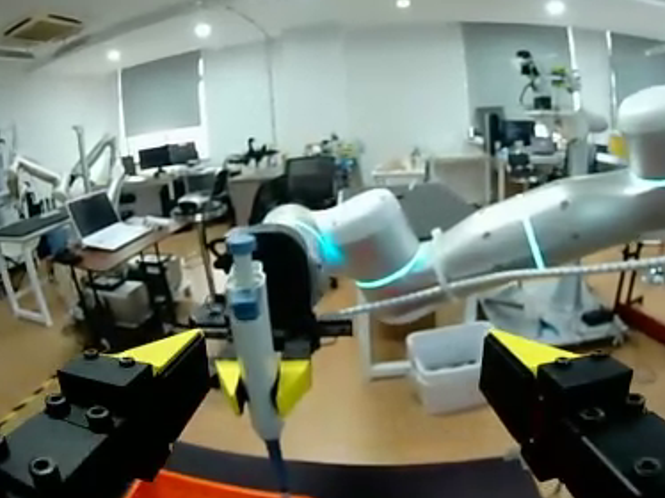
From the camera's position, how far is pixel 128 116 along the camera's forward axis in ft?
17.420

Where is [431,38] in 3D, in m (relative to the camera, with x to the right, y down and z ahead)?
(1.306, -2.739, 4.281)

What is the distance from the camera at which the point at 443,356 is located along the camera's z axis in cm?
168.1

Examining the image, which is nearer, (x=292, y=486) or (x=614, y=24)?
(x=292, y=486)

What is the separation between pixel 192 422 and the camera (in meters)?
1.556

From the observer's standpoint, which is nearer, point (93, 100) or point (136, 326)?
point (136, 326)

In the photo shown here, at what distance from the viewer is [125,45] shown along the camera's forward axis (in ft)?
12.121

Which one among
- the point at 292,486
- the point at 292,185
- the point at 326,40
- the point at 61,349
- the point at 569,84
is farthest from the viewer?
the point at 326,40

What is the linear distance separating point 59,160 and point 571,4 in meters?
6.785

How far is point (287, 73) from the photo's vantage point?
456.5cm

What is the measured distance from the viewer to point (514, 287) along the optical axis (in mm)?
2282

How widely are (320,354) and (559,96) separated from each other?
75.31 inches

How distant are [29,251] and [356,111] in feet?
13.492

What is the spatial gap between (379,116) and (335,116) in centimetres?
58.9

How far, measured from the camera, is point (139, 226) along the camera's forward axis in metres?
1.991

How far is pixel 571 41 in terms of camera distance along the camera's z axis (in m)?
3.942

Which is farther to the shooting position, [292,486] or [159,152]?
[159,152]

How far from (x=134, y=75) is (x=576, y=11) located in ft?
21.263

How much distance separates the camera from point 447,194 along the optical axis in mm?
2176

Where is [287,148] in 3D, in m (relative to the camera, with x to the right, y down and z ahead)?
(-0.613, -1.338, 4.918)

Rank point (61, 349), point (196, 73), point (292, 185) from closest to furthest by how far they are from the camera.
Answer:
point (61, 349) → point (292, 185) → point (196, 73)

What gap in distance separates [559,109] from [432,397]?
5.051ft

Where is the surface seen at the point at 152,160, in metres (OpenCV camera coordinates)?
(-2.804, -1.284, 5.255)
